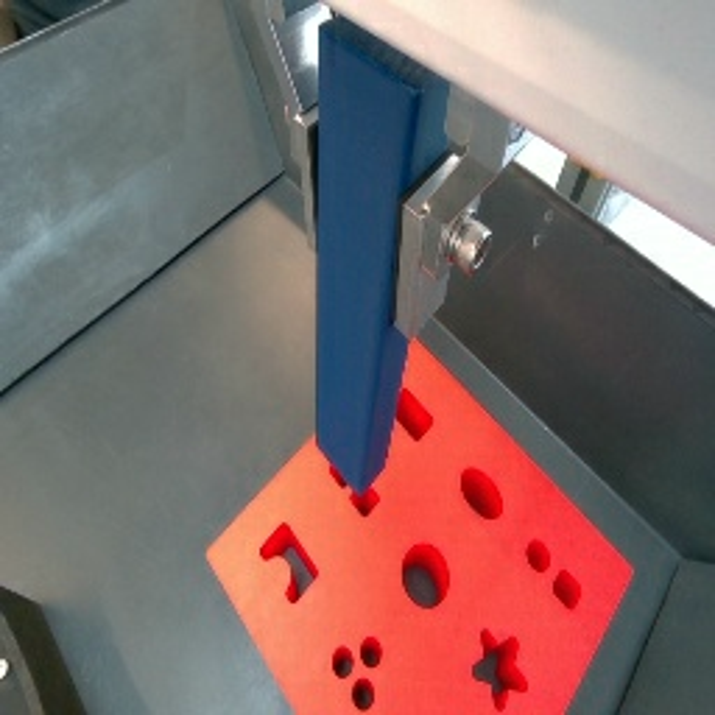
How distant is the red foam block at column 448, row 601 from the surface at column 266, row 392? I need it in mm. Roughly is fine. -> 226
What's the range from the camera to the surface at column 266, row 392? I need it in mm. Roughly is fine. -> 440
Please tell me the depth of the red foam block at column 448, row 601 as seen from the camera. I need it in mm. Roughly is fine. -> 312
What distance is there between the surface at column 403, row 275 and the surface at column 462, row 227? I need it in mm. Roughly is fine. -> 21
